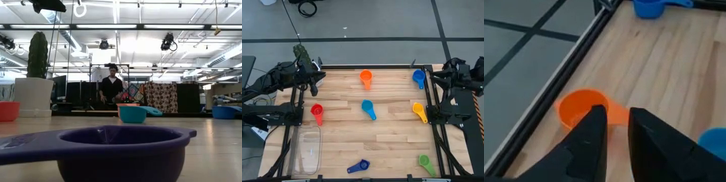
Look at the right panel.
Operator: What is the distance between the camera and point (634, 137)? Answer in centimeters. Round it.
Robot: I'd estimate 10 centimeters.
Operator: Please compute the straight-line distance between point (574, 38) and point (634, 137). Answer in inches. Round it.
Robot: Somewhere around 82 inches.
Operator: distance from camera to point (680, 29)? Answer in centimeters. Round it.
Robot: About 69 centimeters from the camera.
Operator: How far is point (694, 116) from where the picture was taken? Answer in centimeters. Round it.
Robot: The camera is 52 centimeters from point (694, 116).
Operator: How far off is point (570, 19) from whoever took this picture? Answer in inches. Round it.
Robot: Looks like 91 inches.
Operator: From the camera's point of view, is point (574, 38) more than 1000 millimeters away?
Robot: Yes
